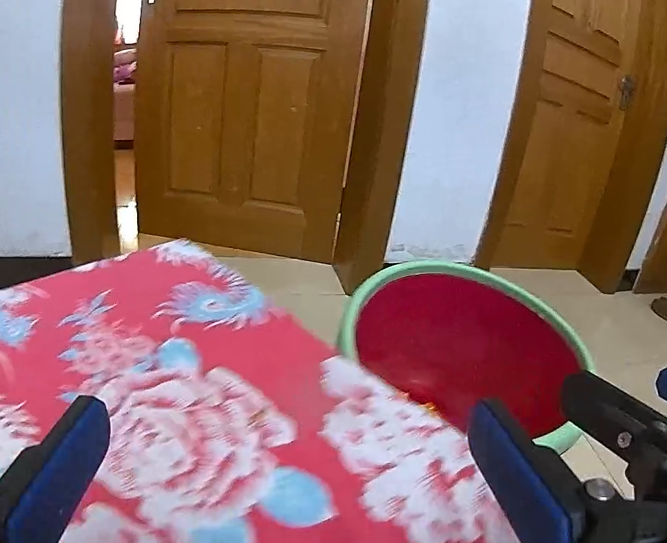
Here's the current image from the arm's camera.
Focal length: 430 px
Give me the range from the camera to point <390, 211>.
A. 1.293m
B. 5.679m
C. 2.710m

A

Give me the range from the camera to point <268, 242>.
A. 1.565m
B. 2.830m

A

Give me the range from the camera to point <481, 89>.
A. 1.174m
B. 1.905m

A

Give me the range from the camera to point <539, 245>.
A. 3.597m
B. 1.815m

B

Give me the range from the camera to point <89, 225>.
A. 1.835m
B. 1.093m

B

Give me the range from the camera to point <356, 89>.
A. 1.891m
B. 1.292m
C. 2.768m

B

